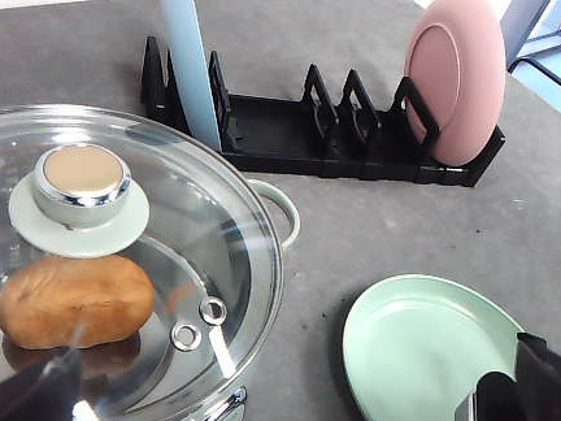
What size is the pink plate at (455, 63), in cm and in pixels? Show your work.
True size ≈ 17.6 cm
Edge pixels: (435, 0), (485, 144)
Apparent size = √((485 - 435)² + (144 - 0)²) = 152 px
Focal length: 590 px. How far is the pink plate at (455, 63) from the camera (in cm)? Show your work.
Distance from the camera = focal length · true size / apparent size = 590 · 17.6 / 152 = 68.3 cm
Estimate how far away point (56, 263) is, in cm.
37.2
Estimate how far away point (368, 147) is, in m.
0.677
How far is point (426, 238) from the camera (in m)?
0.657
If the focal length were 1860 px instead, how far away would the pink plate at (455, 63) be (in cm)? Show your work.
Distance from the camera = focal length · true size / apparent size = 1860 · 17.6 / 152 = 215.4 cm
